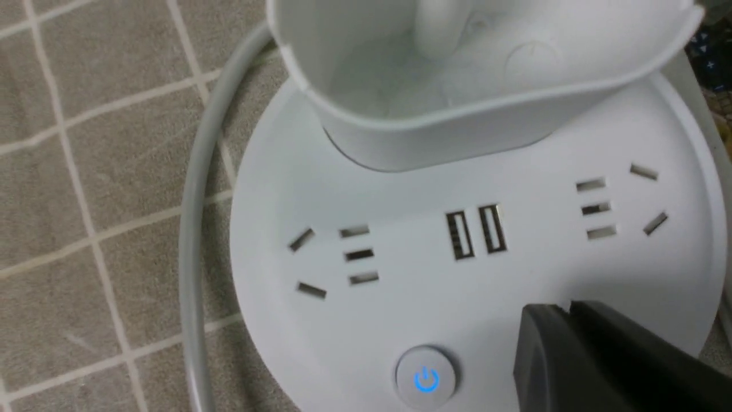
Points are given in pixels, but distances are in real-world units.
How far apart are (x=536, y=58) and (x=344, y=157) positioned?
0.195 ft

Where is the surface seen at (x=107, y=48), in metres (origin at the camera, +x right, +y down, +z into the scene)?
(-0.086, -0.054, 0.172)

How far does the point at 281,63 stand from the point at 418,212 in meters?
0.072

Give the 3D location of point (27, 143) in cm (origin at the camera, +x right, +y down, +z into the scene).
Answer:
(-11.3, -2.3, 17.2)

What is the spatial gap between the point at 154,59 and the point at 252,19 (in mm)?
35

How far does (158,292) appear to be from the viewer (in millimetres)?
167

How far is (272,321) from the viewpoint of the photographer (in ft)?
0.455

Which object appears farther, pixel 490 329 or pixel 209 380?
pixel 209 380

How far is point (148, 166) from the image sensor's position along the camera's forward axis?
16.9 centimetres

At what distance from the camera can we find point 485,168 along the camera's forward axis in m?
0.137

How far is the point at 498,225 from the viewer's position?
0.137 metres

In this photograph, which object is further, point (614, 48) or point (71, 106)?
point (71, 106)

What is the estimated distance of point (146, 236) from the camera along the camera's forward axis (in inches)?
6.60

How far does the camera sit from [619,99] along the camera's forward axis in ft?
0.450

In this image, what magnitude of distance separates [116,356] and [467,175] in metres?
0.124

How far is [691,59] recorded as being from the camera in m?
0.160

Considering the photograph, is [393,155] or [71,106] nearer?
[393,155]

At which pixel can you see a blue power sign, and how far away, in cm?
(426, 377), 13.4 cm
